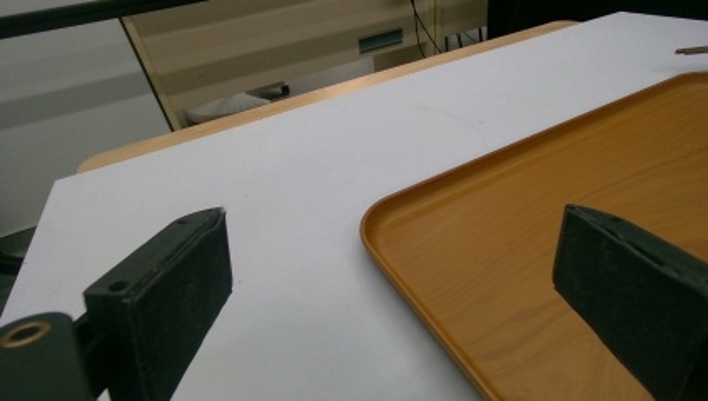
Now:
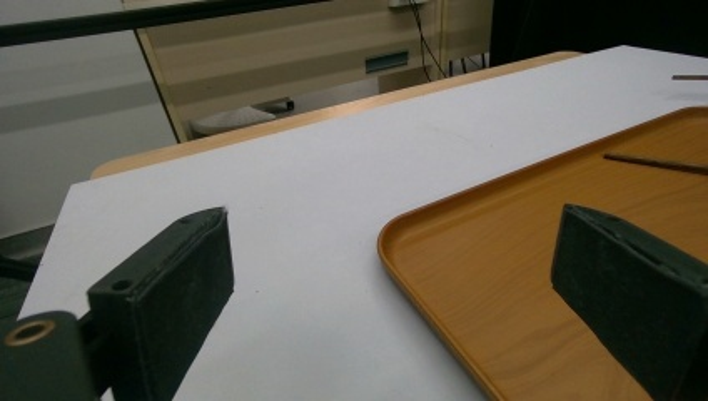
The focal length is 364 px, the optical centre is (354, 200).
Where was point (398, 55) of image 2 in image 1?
[392, 34]
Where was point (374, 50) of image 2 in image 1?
[367, 30]
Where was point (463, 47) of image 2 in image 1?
[459, 22]
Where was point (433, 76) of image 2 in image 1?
[428, 52]
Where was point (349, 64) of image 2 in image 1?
[342, 45]
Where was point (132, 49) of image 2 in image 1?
[119, 39]
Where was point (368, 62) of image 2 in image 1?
[361, 42]
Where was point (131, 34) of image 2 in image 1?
[116, 23]
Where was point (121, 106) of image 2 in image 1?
[112, 98]
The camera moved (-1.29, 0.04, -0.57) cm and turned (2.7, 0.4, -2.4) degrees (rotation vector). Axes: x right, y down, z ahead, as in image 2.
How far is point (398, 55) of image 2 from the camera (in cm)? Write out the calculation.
Same point in image 1: (392, 34)
Lens distortion: small
Without the rotation = (392, 34) rotated by (-2.7, -0.4, 2.4) degrees = (395, 56)
Parallax in x = 395 - 398 = -3 px, too small to triangulate
Estimated depth ≈ 152.7 cm
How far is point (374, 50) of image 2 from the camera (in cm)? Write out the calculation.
Same point in image 1: (367, 30)
Lens distortion: small
Without the rotation = (367, 30) rotated by (-2.7, -0.4, 2.4) degrees = (371, 51)
Parallax in x = 371 - 374 = -3 px, too small to triangulate
Estimated depth ≈ 147.2 cm
